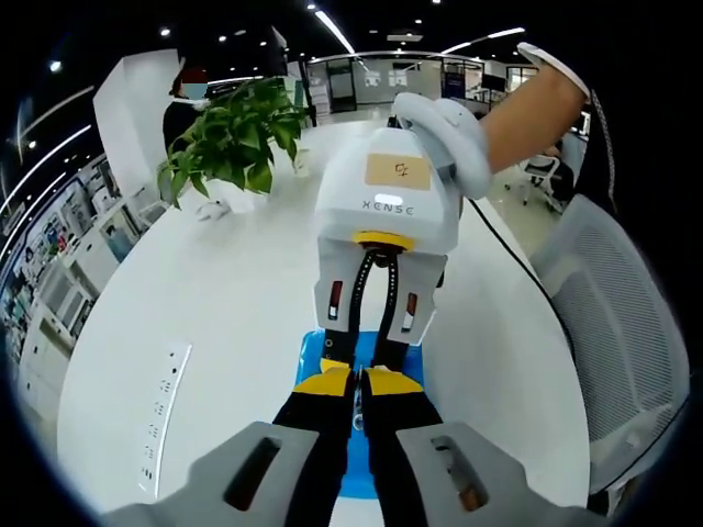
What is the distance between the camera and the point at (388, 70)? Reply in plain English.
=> 407.2 centimeters from the camera.
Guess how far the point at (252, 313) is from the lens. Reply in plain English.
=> Maybe 33.0 centimeters.
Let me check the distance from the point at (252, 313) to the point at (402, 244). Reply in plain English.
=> About 30.8 centimeters, straight-line.
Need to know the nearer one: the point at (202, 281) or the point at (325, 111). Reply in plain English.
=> It's the point at (202, 281).
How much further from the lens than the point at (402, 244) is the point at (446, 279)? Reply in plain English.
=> Approximately 24.5 centimeters.
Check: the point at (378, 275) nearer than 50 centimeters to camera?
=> Yes.
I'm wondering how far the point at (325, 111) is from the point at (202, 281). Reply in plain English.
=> Just about 624.9 centimeters.
